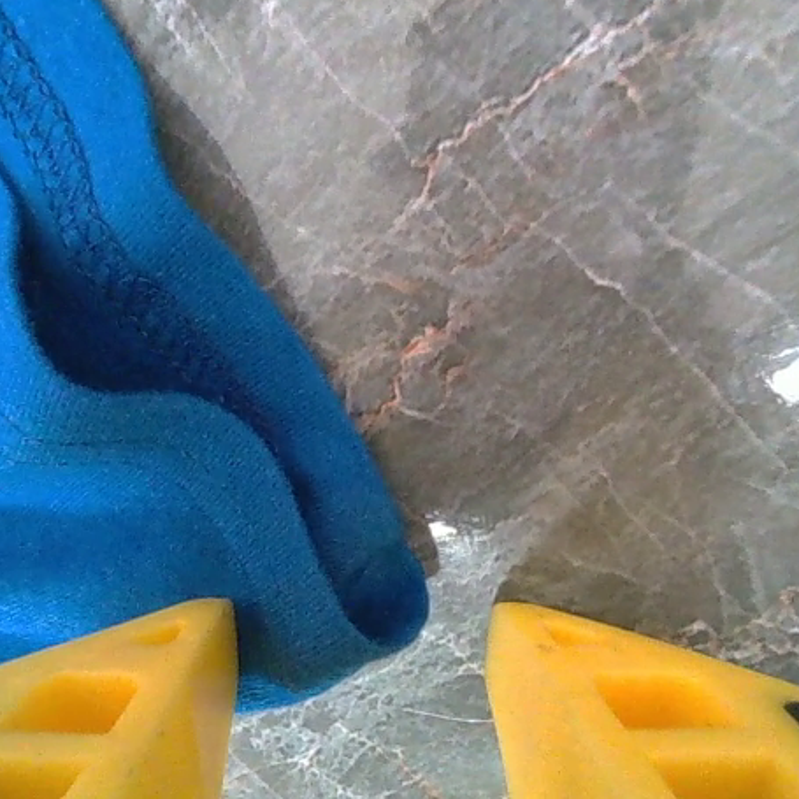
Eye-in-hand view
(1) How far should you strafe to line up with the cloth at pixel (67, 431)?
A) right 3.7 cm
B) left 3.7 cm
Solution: B
